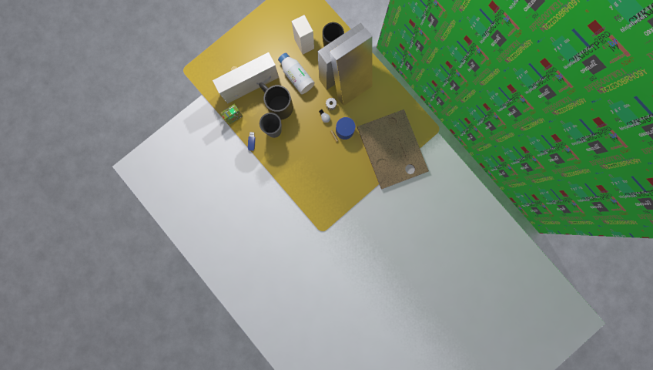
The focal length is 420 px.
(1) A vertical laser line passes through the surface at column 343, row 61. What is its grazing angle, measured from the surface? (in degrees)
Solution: 11
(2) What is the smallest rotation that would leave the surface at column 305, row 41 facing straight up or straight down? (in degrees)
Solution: 90
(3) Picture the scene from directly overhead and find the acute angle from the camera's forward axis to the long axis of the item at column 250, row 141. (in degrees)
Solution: 1
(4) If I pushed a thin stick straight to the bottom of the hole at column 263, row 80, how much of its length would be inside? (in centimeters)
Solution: 0.5
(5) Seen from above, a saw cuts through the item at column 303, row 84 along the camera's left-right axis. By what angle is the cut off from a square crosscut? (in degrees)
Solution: 40
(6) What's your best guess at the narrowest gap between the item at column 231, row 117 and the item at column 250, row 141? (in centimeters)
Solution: 4.7
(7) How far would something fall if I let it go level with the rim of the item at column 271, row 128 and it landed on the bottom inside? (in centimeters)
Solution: 7.6
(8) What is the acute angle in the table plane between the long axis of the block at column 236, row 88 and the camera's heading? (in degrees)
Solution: 61
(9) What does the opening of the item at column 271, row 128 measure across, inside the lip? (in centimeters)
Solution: 4.7
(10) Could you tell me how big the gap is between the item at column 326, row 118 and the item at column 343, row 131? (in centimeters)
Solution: 2.3
